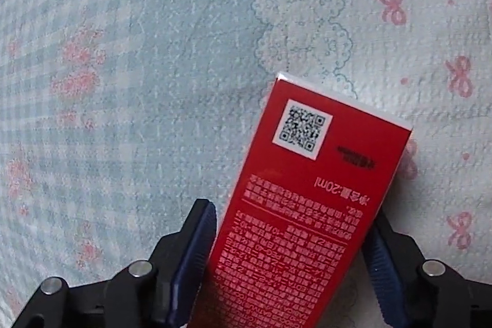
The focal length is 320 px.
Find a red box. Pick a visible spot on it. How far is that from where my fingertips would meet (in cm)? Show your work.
Where the fingertips would meet: at (286, 213), depth ≈ 12.9 cm
Red box: at (309, 217), depth ≈ 8.4 cm
Forward = object depth - fingertip depth = 8.4 - 12.9 = -4.5 cm
Right of the fingertips ≈ 0.6 cm
Down from the fingertips ≈ -1.1 cm
Straight-line distance = √(forward² + right² + down²) = √((-4.5)² + 0.6² + (-1.1)²) = 4.7 cm
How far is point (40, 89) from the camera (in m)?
0.159
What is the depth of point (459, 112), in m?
0.107
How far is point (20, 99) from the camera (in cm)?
16.6
